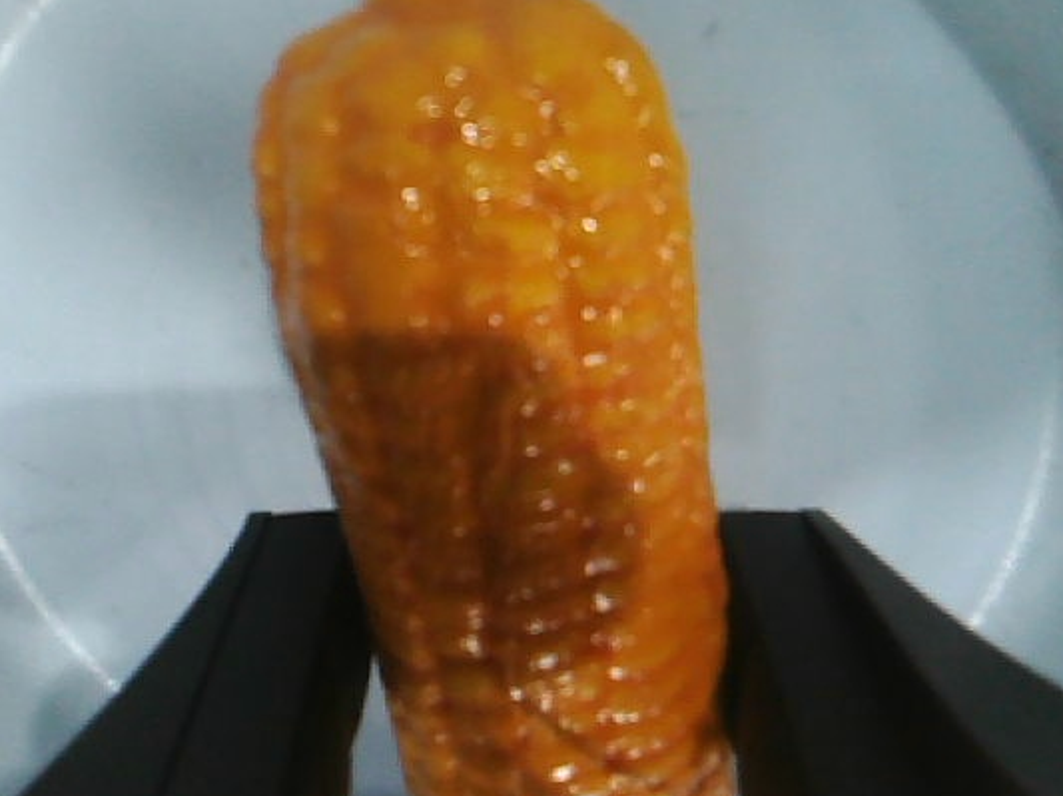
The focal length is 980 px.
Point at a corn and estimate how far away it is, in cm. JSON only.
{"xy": [471, 166], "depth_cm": 8.0}
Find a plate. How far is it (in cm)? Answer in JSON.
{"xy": [914, 66], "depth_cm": 12.1}
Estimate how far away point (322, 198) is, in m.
0.081
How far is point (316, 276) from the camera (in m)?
0.083
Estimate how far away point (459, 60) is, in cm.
8.1
